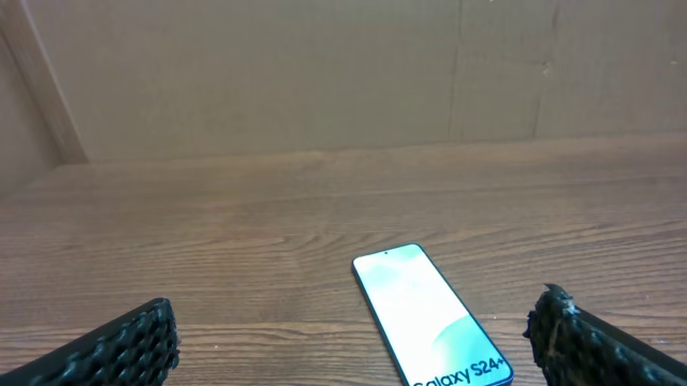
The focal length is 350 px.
Query: Where along the depth axis is the spot at 640,337, counting from the camera?
Result: around 0.266 m
Query: The spot at 47,174 is how far from the camera?
Result: around 0.614 m
Query: Depth of the spot at 392,183 from the viewer?
Result: around 0.498 m
Query: Can you tell if the spot at 459,301 is more than 0.1 m away from the camera? (yes/no)
Result: yes
Query: depth from camera for the spot at 543,203
Result: around 0.431 m
